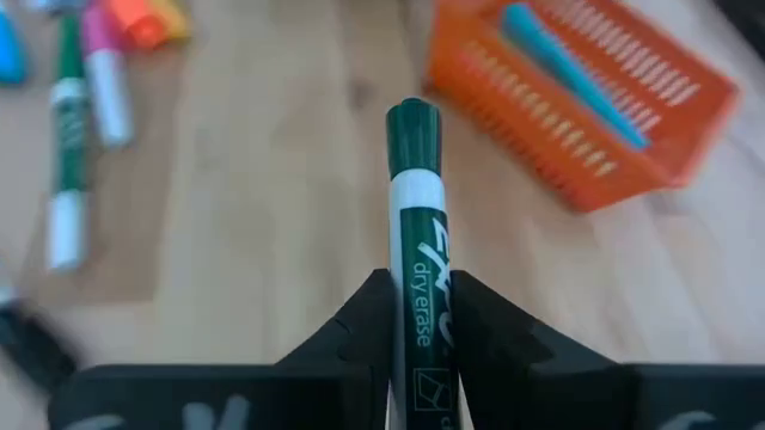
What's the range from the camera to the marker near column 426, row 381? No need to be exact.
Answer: 8 centimeters
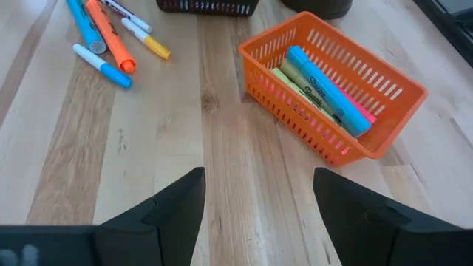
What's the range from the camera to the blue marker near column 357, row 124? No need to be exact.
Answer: 22 centimeters
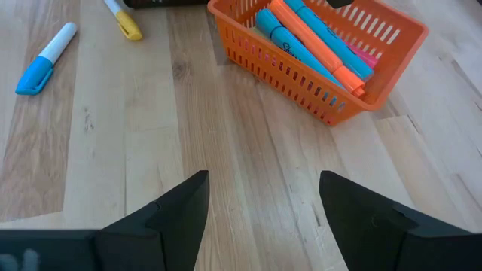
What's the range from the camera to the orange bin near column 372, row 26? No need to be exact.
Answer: 23 centimeters
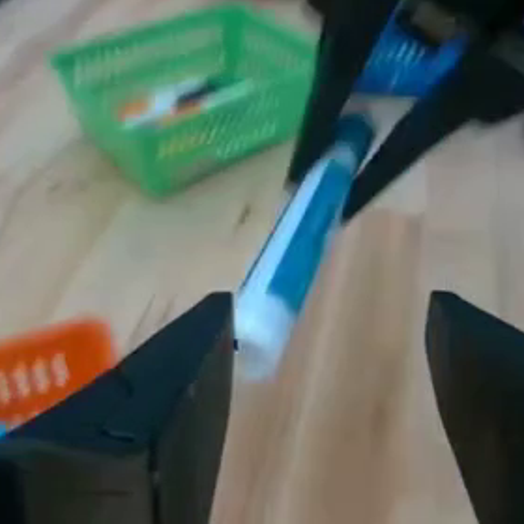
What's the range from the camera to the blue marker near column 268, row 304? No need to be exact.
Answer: 15 centimeters
